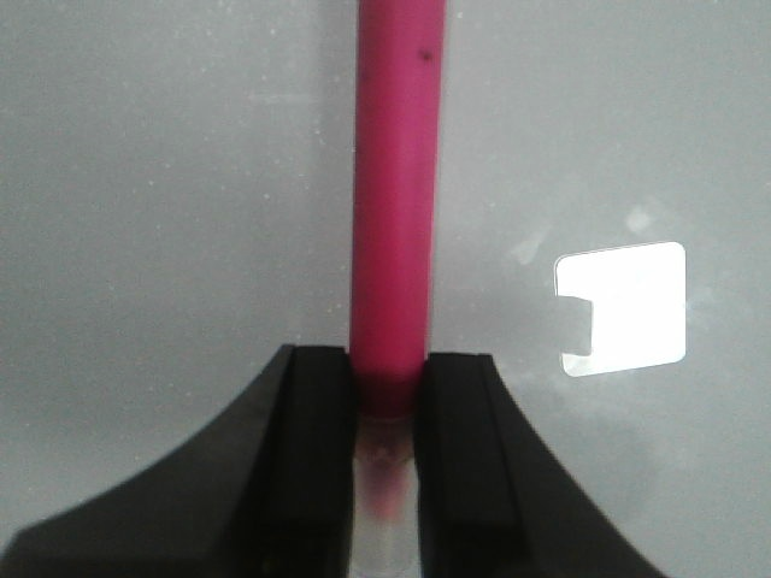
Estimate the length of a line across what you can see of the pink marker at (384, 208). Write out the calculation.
True size ≈ 1.3 cm
Edges: (354, 207), (431, 210)
Apparent size = √((431 - 354)² + (210 - 207)²) = 77 px
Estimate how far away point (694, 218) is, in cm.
15.9
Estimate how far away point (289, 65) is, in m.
0.149
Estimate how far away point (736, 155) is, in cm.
15.6
